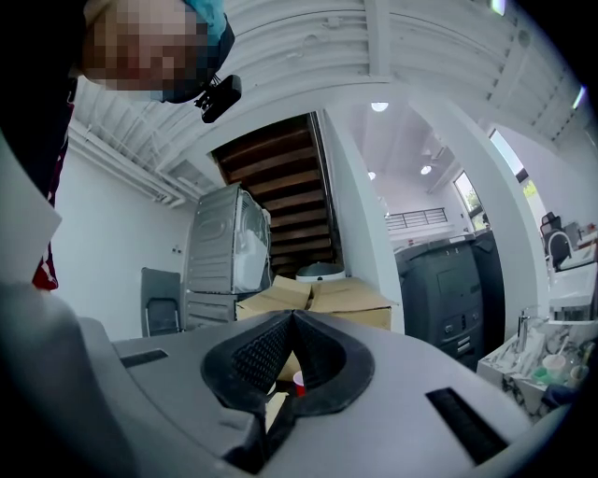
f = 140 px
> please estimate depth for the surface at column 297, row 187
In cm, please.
172.0 centimeters
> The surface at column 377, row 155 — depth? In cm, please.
461.1 centimeters
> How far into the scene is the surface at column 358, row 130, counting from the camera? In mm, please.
3764 millimeters
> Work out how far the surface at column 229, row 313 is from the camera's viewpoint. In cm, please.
75.0 centimeters
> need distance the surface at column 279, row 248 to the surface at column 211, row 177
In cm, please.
152.2 centimeters
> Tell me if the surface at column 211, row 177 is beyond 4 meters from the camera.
no
